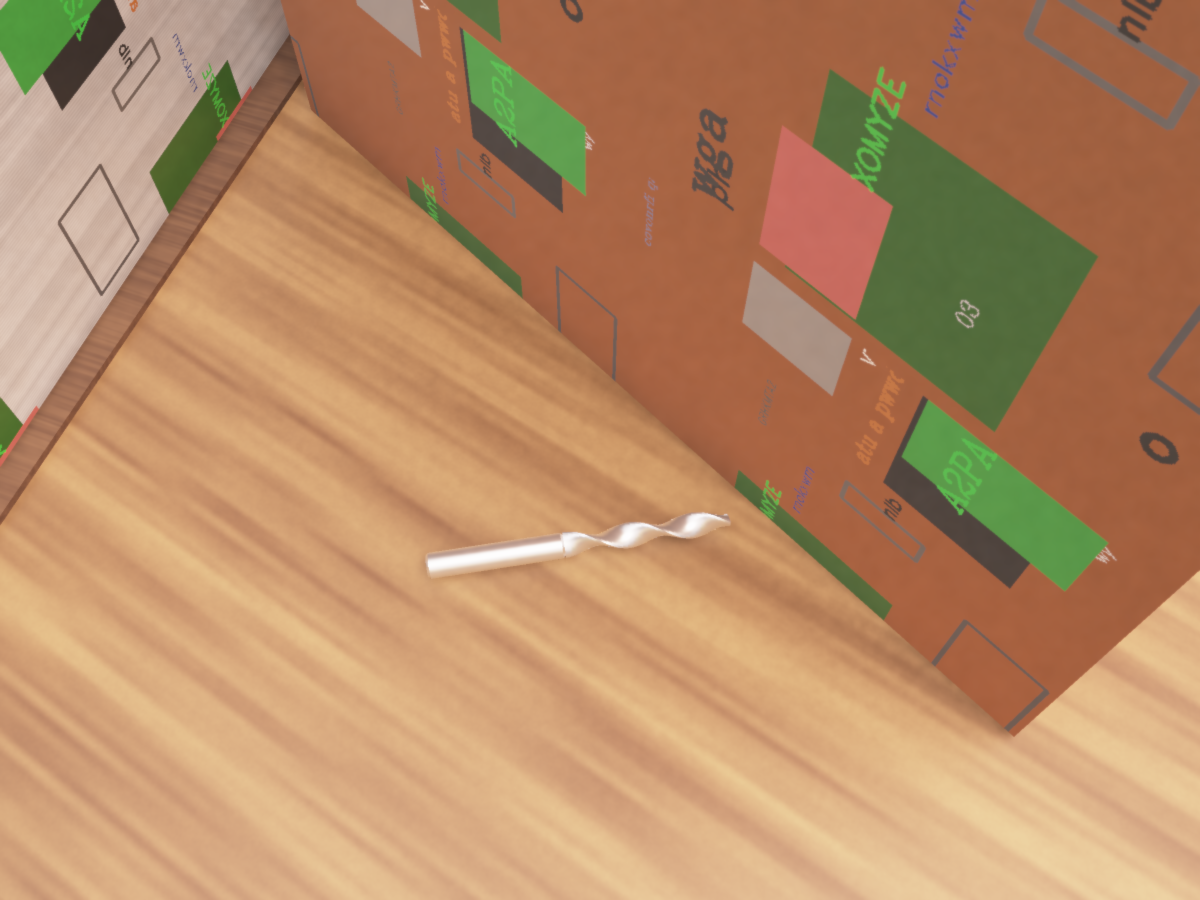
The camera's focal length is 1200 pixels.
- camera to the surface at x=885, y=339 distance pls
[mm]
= 168
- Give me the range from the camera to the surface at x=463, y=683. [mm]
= 219
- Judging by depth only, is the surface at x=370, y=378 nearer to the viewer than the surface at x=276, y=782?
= no
